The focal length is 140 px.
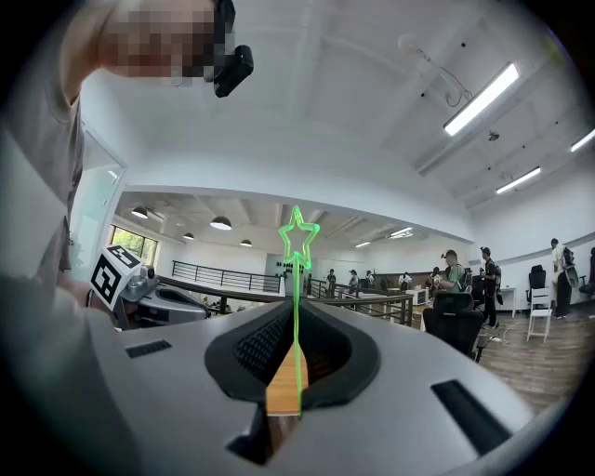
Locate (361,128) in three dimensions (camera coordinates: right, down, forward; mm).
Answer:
(1096, -1872, 2019)

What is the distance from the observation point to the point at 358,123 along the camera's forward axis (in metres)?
1.933

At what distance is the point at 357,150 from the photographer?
2180 mm

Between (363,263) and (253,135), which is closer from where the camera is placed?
(253,135)

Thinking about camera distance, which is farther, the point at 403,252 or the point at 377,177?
the point at 403,252

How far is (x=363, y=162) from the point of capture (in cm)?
212.8

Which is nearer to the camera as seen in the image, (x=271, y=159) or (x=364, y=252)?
(x=271, y=159)

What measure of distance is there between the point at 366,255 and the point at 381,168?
5.404 meters

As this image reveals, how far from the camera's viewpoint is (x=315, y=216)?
534.9 centimetres

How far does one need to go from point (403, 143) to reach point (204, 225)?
8.318 m

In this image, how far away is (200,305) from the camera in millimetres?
195

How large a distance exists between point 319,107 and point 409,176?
84.90 inches

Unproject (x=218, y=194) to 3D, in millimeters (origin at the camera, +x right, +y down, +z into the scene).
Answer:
(-1092, -549, 1738)

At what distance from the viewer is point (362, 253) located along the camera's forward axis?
6.693 m

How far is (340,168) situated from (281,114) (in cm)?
149.1

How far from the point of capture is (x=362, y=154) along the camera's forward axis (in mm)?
2171

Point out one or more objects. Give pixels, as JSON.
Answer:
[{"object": "star stick", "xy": [297, 280]}]

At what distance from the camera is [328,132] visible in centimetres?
216.9
